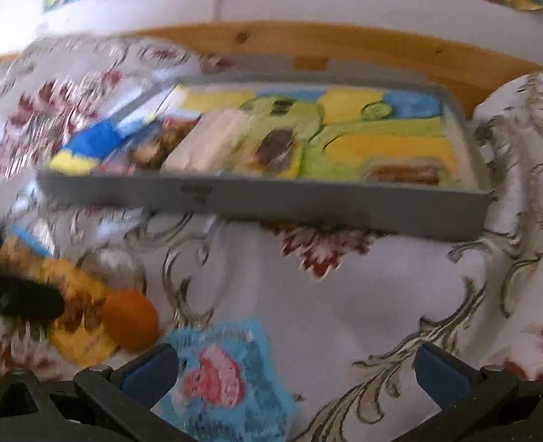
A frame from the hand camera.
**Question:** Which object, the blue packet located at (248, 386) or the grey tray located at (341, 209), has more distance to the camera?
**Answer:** Of the pair the blue packet located at (248, 386) and the grey tray located at (341, 209), the one farther out is the grey tray.

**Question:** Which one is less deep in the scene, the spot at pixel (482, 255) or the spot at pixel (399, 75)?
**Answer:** Between the spot at pixel (482, 255) and the spot at pixel (399, 75), the one more in the foreground is the spot at pixel (482, 255).

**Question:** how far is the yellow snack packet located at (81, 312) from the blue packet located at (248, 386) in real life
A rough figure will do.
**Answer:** The direct distance between the blue packet located at (248, 386) and the yellow snack packet located at (81, 312) works out to 13 centimetres.

